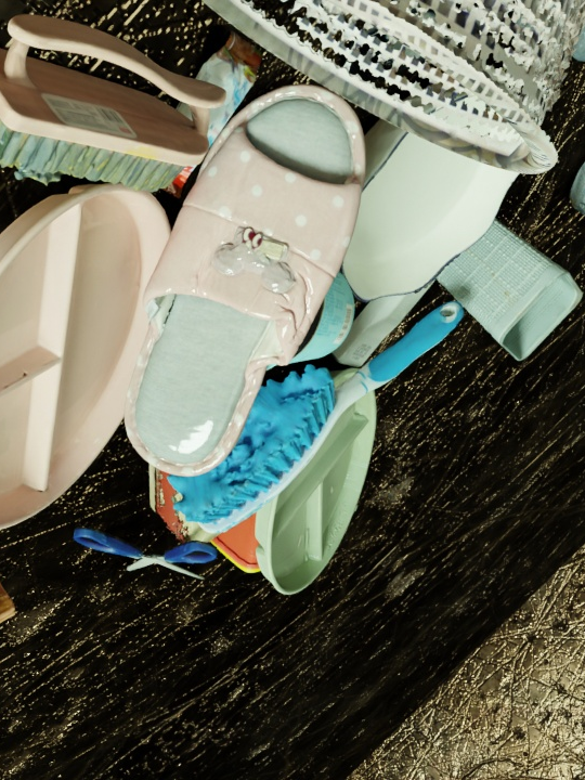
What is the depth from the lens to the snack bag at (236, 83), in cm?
60.5
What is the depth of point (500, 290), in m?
0.914
